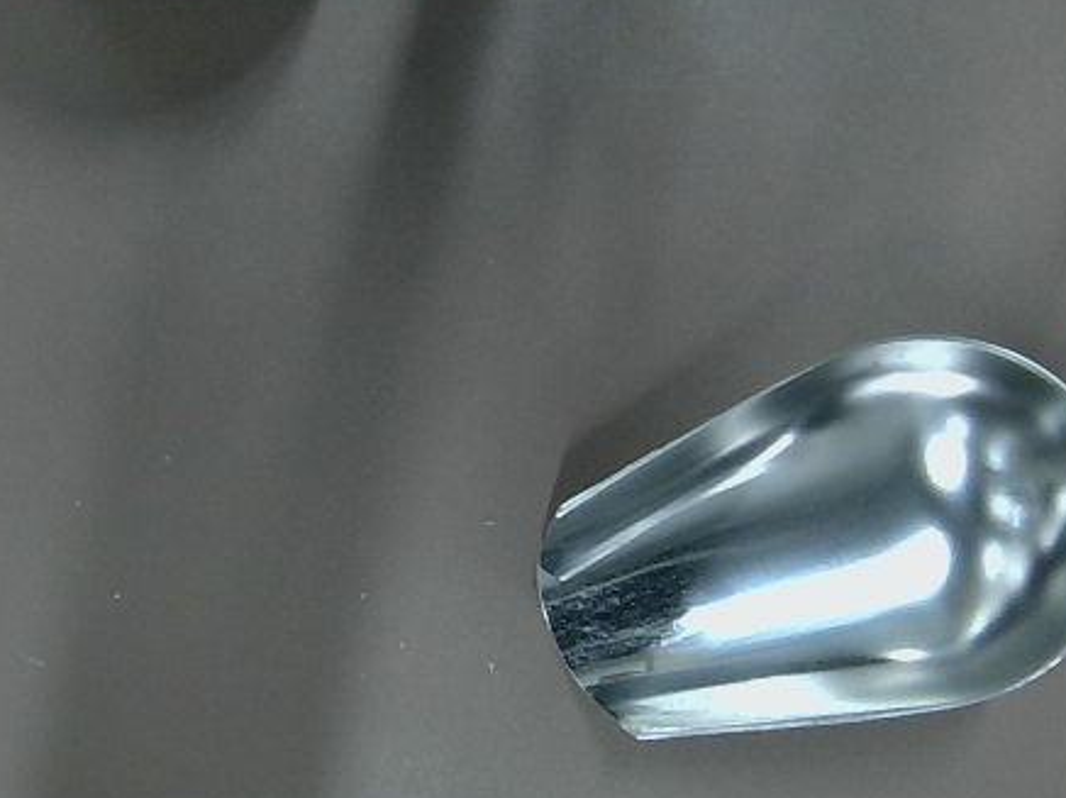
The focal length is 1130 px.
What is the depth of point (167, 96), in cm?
33.6
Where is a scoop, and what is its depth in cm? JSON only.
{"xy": [891, 535], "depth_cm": 30.9}
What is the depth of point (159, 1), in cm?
33.5
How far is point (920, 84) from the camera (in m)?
0.323
